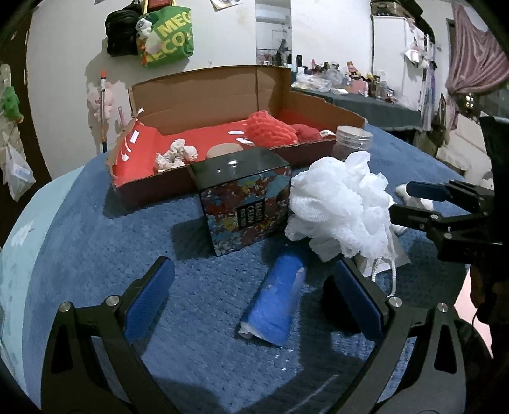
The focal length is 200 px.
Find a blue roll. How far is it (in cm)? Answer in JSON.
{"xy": [273, 305], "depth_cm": 10.3}
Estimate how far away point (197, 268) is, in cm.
14.0
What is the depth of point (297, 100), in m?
0.389
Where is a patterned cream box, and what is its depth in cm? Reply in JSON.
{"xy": [245, 197], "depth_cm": 13.0}
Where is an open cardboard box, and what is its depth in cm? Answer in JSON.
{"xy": [222, 95], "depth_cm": 38.8}
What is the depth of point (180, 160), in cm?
25.2
